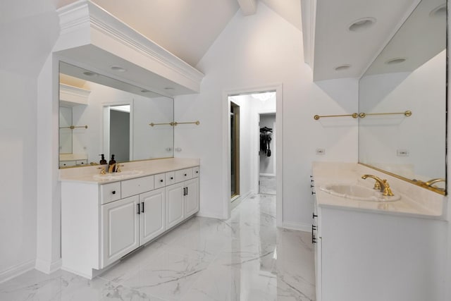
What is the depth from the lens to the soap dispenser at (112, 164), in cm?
238.7
